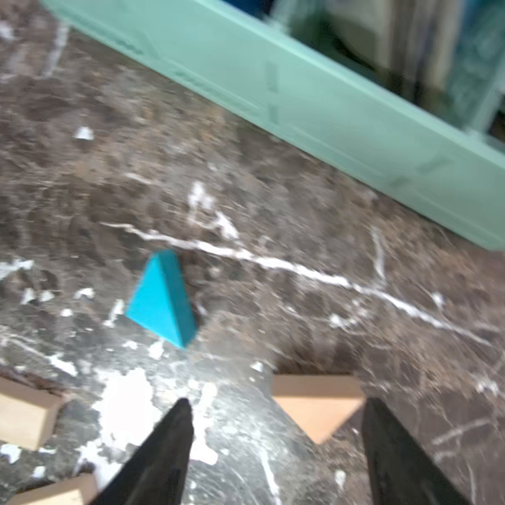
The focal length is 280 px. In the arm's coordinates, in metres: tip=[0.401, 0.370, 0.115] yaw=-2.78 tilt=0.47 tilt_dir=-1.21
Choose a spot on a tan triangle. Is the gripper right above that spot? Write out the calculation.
Tan triangle: pixel (320, 400)
Going straight down, the gripper lands at: (277, 332)
Offset right in the picture ≈ 0.025 m
Offset up in the picture ≈ -0.032 m
Picture right, in the arm's axes = (cos(yaw), sin(yaw)) = (cos(-2.78), sin(-2.78)) = (-0.935, -0.354)
Picture up, in the arm's axes = (-sin(yaw), cos(yaw)) = (0.354, -0.935)
Move = offset right × picture right + offset up × picture up = 0.025 × (-0.935, -0.354) + (-0.032) × (0.354, -0.935) = (-0.035, 0.021) m
New position = tip + move = (0.401, 0.370) + (-0.035, 0.021) = (0.366, 0.391) m
Length of the move = √((-0.035)² + 0.021²) = 0.041 m
Lined up (within 0.02 m)? 0.041 ≥ 0.02, so no
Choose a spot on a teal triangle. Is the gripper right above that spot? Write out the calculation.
Teal triangle: pixel (160, 309)
Going straight down, the gripper lands at: (277, 332)
Offset right in the picture ≈ -0.069 m
Offset up in the picture ≈ 0.020 m
Picture right, in the arm's axes = (cos(yaw), sin(yaw)) = (cos(-2.78), sin(-2.78)) = (-0.935, -0.354)
Picture up, in the arm's axes = (-sin(yaw), cos(yaw)) = (0.354, -0.935)
Move = offset right × picture right + offset up × picture up = -0.069 × (-0.935, -0.354) + 0.020 × (0.354, -0.935) = (0.072, 0.006) m
New position = tip + move = (0.401, 0.370) + (0.072, 0.006) = (0.473, 0.376) m
Length of the move = √(0.072² + 0.006²) = 0.072 m
Lined up (within 0.02 m)? 0.072 ≥ 0.02, so no
